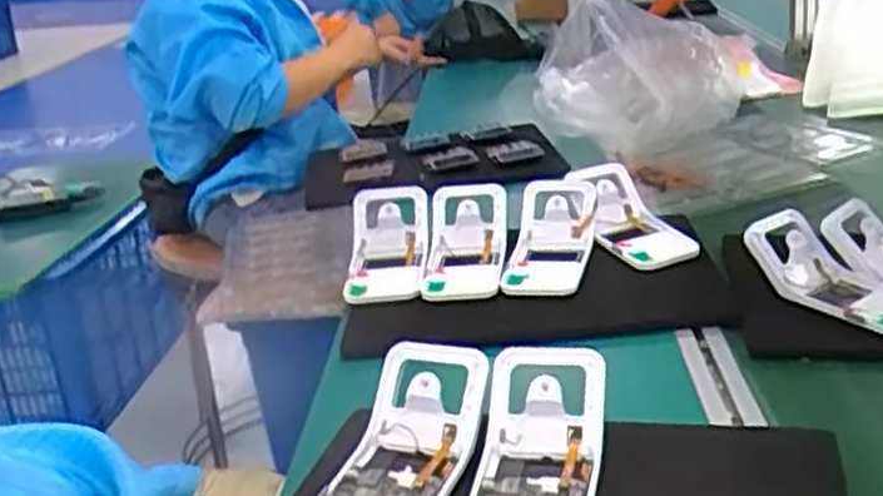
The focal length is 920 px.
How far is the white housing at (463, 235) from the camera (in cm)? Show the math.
Edge pixels: (476, 184), (461, 300)
Real size ≈ 11.8 cm
Size in the image = sqrt((476 - 461)^2 + (300 - 184)^2) = 117 px
Distance from the camera = focal length * real size / size in the image = 920 * 11.8 / 117 = 92.8 cm
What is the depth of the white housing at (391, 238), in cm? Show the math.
Edge pixels: (396, 186), (383, 303)
Real size ≈ 11.8 cm
Size in the image = sqrt((396 - 383)^2 + (303 - 186)^2) = 118 px
Distance from the camera = focal length * real size / size in the image = 920 * 11.8 / 118 = 92.0 cm
